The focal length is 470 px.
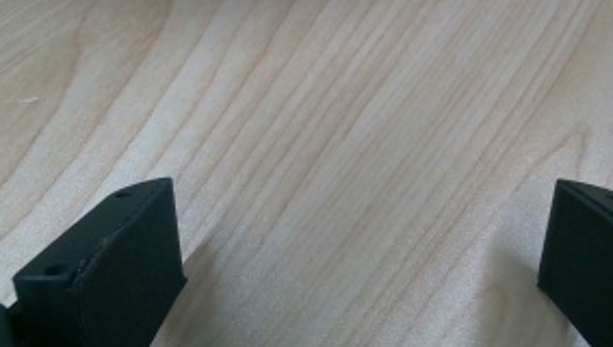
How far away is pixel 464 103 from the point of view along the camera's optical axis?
0.122 metres

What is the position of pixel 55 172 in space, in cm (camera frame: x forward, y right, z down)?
(11.6, -6.1, 0.0)

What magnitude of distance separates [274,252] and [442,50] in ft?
0.242

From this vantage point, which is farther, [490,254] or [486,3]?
[486,3]

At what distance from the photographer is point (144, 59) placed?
13.2 cm

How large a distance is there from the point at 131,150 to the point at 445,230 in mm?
78

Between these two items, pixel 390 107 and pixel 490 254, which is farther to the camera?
pixel 390 107

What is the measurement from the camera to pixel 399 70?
0.128 metres

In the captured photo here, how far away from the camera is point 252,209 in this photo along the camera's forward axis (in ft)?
0.358

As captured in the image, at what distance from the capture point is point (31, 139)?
0.120 m

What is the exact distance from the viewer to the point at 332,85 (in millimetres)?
126

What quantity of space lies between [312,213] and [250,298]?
24 millimetres

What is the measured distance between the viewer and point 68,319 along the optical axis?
2.40 inches

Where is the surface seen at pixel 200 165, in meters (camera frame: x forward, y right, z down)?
(0.115, -0.026, -0.002)

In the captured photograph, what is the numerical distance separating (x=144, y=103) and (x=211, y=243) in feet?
0.146

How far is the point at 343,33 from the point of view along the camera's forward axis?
0.444ft

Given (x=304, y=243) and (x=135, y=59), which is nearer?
(x=304, y=243)

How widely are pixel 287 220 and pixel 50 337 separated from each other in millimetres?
55

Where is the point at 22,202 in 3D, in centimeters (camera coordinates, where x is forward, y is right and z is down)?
(11.2, -6.6, 0.7)

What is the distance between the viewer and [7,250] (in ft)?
0.349

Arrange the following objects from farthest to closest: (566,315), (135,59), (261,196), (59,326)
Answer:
1. (135,59)
2. (261,196)
3. (566,315)
4. (59,326)

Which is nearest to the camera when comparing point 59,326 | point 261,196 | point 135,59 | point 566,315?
point 59,326

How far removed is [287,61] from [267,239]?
52 millimetres
